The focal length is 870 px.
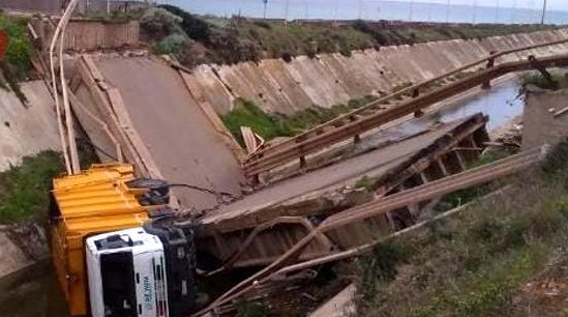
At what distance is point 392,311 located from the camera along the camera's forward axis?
949 cm

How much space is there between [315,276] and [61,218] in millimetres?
4727

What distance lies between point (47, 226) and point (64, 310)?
3719mm

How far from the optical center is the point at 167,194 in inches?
701

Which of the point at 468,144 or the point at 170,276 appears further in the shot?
the point at 468,144

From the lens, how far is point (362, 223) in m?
14.9

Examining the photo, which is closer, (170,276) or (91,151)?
(170,276)

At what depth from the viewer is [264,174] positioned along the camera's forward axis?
23.6m

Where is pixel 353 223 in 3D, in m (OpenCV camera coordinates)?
(1.18, 1.10, 14.88)

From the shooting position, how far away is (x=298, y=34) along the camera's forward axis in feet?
154

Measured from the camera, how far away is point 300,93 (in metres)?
39.2

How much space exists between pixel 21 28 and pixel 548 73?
16021 millimetres

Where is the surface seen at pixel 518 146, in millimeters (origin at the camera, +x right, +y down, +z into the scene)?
(5177, -264, 19453)

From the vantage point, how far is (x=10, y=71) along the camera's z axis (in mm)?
23763

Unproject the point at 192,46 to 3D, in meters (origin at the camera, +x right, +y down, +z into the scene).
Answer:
(-3.44, -4.25, 32.79)

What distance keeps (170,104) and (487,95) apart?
128 feet

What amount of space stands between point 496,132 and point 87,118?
14.1 m

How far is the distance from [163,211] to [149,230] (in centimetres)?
181

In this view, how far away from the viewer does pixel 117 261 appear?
539 inches

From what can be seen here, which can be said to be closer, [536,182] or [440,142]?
[536,182]

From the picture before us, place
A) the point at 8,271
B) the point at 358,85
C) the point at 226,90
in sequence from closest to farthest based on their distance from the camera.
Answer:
1. the point at 8,271
2. the point at 226,90
3. the point at 358,85

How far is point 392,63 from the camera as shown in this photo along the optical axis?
57053 mm

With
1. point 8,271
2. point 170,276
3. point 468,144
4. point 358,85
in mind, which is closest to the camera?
point 170,276
